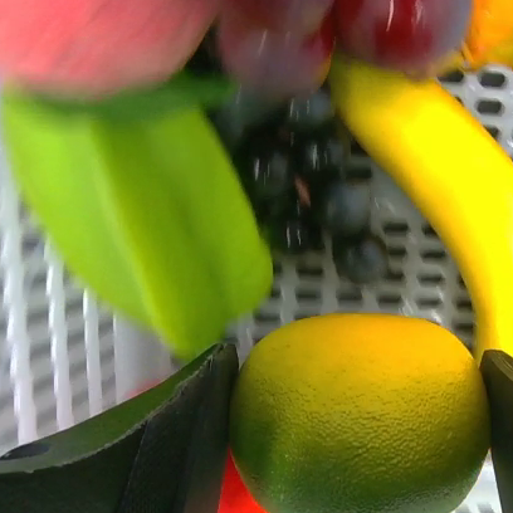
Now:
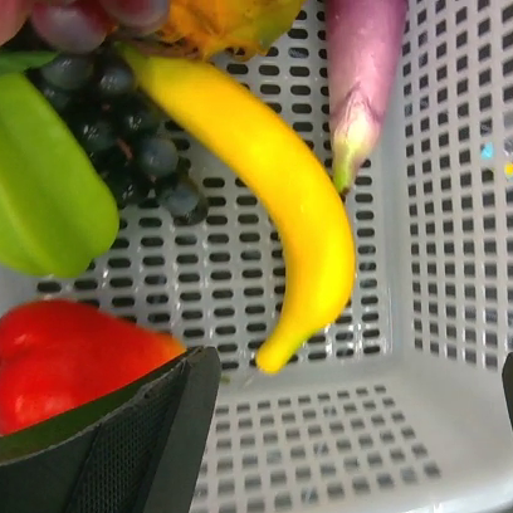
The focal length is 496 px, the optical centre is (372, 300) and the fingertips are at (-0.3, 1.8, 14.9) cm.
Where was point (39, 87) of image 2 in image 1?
[215, 123]
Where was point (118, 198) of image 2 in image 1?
[279, 246]
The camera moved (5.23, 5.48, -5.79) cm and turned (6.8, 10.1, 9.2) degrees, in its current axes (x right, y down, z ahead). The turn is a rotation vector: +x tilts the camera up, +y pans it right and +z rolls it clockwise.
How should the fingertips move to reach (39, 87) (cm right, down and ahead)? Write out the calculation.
In image 1: (215, 123)
Lens distortion: small
With the camera's turn undone = (215, 123) rotated by (-6.8, -10.1, -9.2) degrees = (96, 211)
Shift in y = 211 − 87 = 124 px
Pixels from centre = 211 − 300 = -89 px
Depth = (focal length × move down − pixels from centre × move ahead) / shift = (496 × 5.48 − (-89) × (-5.79)) / 124 = (2718.08 − 515.31) / 124 = 2202.77 / 124 = 17.8 cm
Right of the camera ≈ -12.2 cm
Down from the camera ≈ -7.7 cm
From the fingertips = (right, down, depth) − fingertips = (-12.2, -7.7, 17.8) − (-0.3, 1.8, 14.9) = (-11.9, -9.5, 2.9) cm
Is that point where the fingertips would close? no
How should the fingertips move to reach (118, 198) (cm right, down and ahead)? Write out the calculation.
In image 1: (279, 246)
Lens distortion: small
With the camera's turn undone = (279, 246) rotated by (-6.8, -10.1, -9.2) degrees = (182, 327)
Shift in y = 327 − 198 = 129 px
Pixels from centre = 327 − 300 = 27 px
Depth = (focal length × move down − pixels from centre × move ahead) / shift = (496 × 5.48 − 27 × (-5.79)) / 129 = (2718.08 − (-156.33)) / 129 = 2874.41 / 129 = 22.3 cm
Right of the camera = (x − centre x) × depth / focal length = (118 − 372) × 22.3 / 496 = -11.4 cm
Down from the camera = (y − centre y) × depth / focal length = (198 − 300) × 22.3 / 496 = -4.6 cm
From the fingertips = (right, down, depth) − fingertips = (-11.4, -4.6, 22.3) − (-0.3, 1.8, 14.9) = (-11.1, -6.4, 7.4) cm
Is that point where the fingertips would close? no
